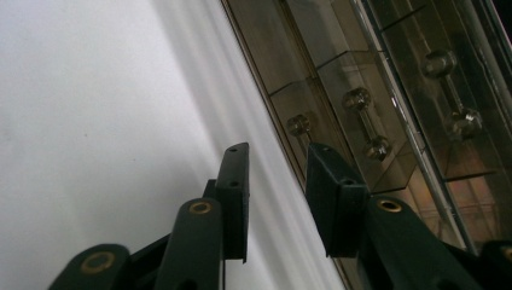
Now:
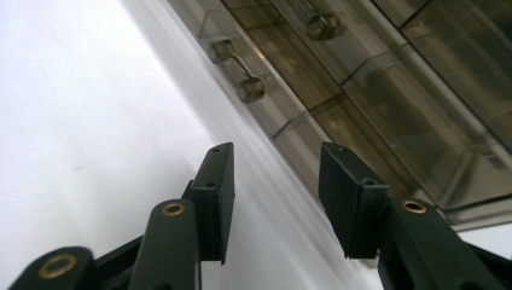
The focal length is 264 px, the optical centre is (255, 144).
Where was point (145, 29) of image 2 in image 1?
[190, 82]
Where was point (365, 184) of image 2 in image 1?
on the gripper
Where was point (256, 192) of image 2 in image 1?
[276, 279]
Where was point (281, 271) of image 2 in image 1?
out of view
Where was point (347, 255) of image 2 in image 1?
on the gripper
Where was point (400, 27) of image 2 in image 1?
[443, 178]
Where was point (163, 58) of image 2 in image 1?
[206, 122]
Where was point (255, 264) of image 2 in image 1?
out of view
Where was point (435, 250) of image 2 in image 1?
on the gripper
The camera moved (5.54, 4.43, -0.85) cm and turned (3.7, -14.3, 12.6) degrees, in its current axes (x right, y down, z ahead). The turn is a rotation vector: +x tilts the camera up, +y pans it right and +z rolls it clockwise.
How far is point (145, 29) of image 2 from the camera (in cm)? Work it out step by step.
Same point in image 1: (190, 82)
Lens distortion: small
Without the rotation = (190, 82) rotated by (-3.7, 14.3, -12.6) degrees = (248, 109)
Parallax in x = 248 - 145 = 103 px
Pixels from centre = 248 - 255 = -7 px
Depth = (focal length · move right - pixels from centre · move ahead) / parallax = (264 · 5.54 - (-7) · (-0.85)) / 103 = (1462.56 - 5.95) / 103 = 1456.61 / 103 = 14.1 cm
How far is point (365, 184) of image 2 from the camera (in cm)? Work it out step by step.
Same point in image 1: it moves with the camera, so can't triangulate
Depth by eye ≈ 6.8 cm
